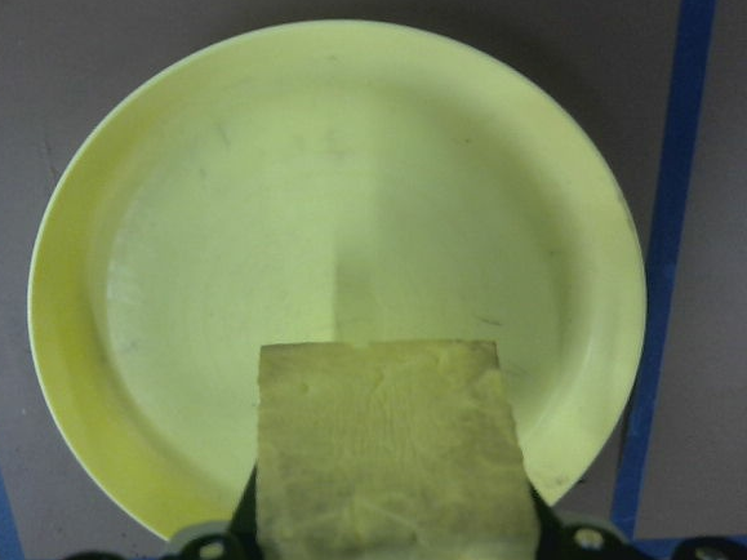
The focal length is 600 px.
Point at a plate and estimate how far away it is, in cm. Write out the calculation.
Position in the image: (179, 276)
Opposite edges: (28, 300), (637, 243)
Apparent span = √((637 − 28)² + (300 − 243)²) = 612 px
Real span ≈ 18.1 cm
Distance = focal length × real span / apparent span = 600 × 18.1 / 612 = 17.7 cm
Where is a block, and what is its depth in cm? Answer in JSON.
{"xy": [391, 457], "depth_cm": 12.5}
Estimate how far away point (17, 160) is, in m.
0.18
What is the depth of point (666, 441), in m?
0.22
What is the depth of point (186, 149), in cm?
17.7
